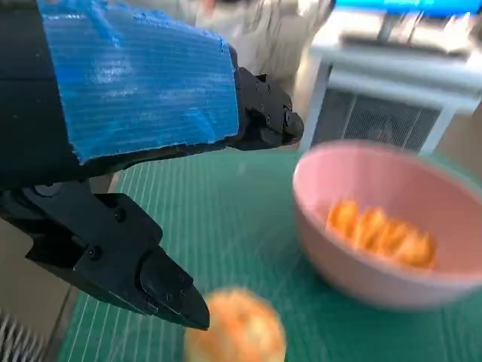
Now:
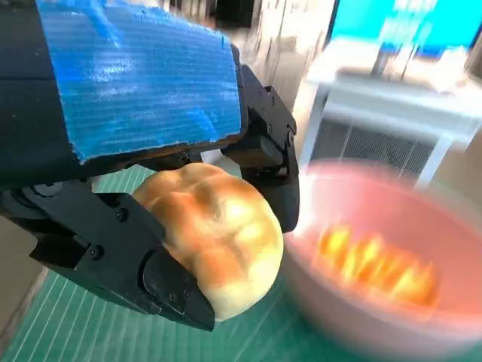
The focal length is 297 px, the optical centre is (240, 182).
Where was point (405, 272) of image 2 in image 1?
[406, 238]
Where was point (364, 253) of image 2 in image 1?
[370, 221]
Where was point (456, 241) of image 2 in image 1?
[453, 209]
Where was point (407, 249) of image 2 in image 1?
[409, 216]
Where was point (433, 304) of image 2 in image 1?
[429, 266]
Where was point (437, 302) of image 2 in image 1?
[432, 266]
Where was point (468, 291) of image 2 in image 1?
[461, 252]
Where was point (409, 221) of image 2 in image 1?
[411, 191]
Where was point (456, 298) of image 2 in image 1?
[450, 258]
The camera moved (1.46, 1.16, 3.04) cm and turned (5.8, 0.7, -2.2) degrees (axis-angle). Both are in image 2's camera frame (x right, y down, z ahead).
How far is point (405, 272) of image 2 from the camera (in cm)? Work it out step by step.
Same point in image 1: (406, 238)
Lens distortion: small
Without the rotation = (406, 238) rotated by (-5.8, -0.7, 2.2) degrees = (403, 276)
Disparity in y = 276 - 272 = 4 px, too small to triangulate
Depth by eye: about 25.2 cm
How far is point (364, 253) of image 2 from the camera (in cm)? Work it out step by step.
Same point in image 1: (370, 221)
Lens distortion: small
Without the rotation = (370, 221) rotated by (-5.8, -0.7, 2.2) degrees = (366, 257)
Disparity in y = 257 - 253 = 4 px, too small to triangulate
Depth by eye: about 27.4 cm
